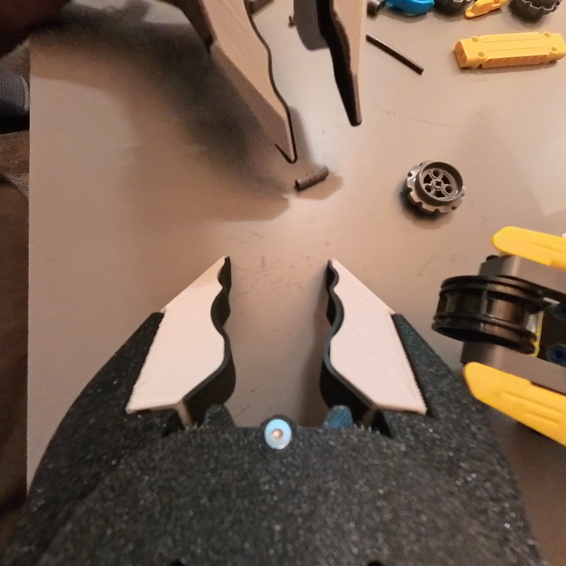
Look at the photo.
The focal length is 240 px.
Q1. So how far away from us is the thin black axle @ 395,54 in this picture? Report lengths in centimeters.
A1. Its depth is about 19.7 centimeters.

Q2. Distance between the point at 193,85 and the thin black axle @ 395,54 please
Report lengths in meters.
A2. The distance is about 0.167 meters.

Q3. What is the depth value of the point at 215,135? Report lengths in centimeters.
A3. The point at 215,135 sits about 17.5 centimeters away.

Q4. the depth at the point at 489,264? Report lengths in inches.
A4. The point at 489,264 sits about 3.6 inches away.

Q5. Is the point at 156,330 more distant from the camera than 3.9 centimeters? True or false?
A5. true

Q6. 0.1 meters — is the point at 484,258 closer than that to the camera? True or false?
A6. false

